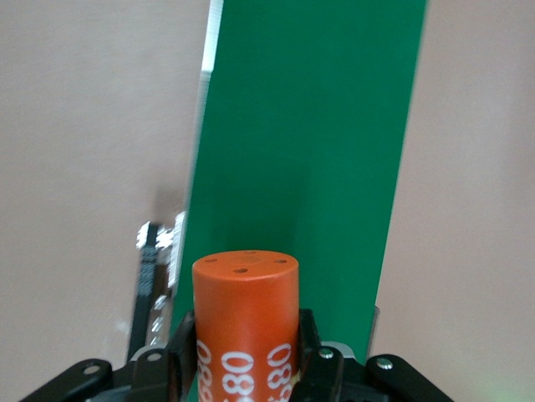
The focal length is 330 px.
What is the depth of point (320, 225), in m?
0.231
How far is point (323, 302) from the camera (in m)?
0.238
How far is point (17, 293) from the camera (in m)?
0.245
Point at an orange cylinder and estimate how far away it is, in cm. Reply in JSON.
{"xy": [246, 291], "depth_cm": 12.0}
